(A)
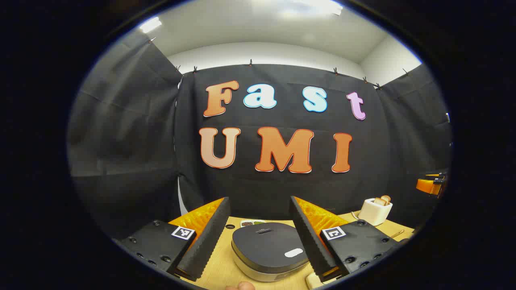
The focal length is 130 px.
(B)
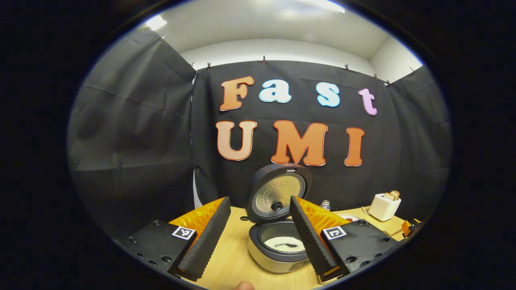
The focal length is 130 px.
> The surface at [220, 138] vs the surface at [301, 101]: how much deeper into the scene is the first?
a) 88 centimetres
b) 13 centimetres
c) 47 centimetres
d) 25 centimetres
b) 13 centimetres
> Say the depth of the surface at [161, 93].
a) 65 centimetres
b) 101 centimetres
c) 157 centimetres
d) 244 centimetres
a) 65 centimetres
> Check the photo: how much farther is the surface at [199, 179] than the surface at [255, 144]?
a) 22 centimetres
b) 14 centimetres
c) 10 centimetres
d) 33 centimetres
b) 14 centimetres
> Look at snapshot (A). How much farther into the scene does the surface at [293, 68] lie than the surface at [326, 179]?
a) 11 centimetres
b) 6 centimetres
a) 11 centimetres
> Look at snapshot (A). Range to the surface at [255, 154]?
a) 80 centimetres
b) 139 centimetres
a) 80 centimetres
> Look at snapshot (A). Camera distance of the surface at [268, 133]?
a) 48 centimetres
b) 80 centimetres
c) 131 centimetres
b) 80 centimetres
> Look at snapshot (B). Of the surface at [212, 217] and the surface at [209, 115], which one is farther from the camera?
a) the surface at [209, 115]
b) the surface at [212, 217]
a) the surface at [209, 115]
